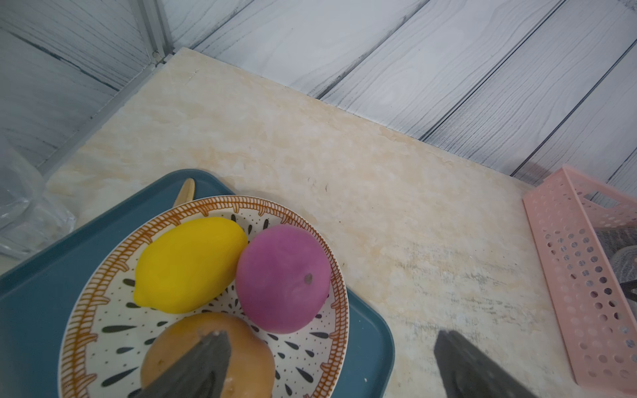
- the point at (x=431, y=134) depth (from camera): 18.5 inches
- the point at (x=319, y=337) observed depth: 8.1 inches
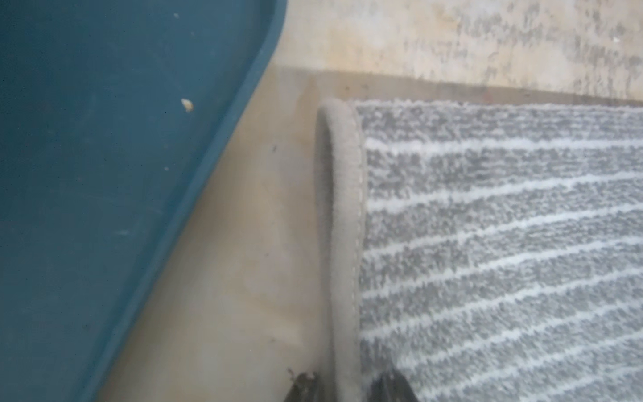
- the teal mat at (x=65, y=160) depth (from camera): 3.0 inches
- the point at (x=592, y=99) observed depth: 4.4 inches
